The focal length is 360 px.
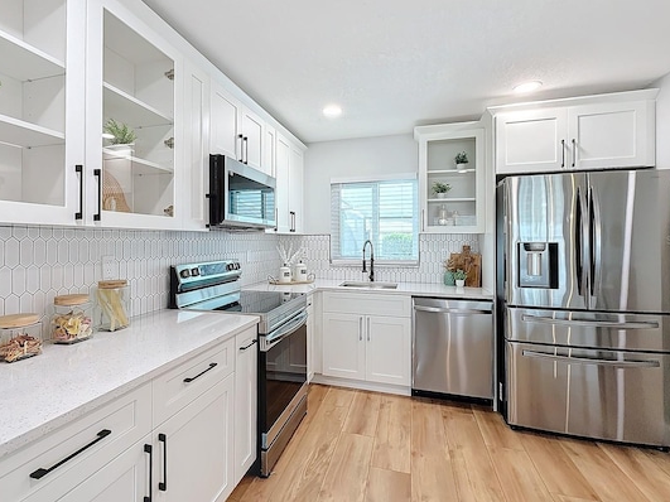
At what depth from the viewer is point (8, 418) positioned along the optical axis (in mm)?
787

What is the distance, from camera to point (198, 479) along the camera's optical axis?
145 centimetres

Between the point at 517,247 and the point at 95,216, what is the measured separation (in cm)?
263

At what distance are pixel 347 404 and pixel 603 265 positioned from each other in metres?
2.14

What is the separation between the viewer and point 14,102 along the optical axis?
109 centimetres

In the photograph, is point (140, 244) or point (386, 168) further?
point (386, 168)

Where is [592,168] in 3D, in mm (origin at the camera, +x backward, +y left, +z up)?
(-2767, -1900, 621)

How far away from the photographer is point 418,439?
2.54 metres

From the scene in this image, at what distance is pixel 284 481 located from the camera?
79.6 inches

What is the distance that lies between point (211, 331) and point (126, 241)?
2.39ft

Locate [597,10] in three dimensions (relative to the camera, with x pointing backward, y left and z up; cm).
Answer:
(-177, -126, 116)

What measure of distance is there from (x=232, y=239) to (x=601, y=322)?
9.14 ft

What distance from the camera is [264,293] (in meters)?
2.78

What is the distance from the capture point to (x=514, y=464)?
7.56ft

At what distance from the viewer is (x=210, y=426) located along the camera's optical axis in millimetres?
1518

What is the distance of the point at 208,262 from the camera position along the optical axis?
2528 millimetres

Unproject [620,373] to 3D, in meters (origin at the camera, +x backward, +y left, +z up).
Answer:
(-2.55, -1.89, -0.82)

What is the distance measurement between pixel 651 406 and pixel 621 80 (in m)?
2.21

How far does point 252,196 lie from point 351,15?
4.20 ft

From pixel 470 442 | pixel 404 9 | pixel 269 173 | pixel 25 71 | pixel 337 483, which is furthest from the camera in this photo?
pixel 269 173

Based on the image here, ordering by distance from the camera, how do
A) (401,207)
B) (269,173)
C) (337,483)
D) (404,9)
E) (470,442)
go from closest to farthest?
(404,9) → (337,483) → (470,442) → (269,173) → (401,207)

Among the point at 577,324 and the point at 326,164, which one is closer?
the point at 577,324
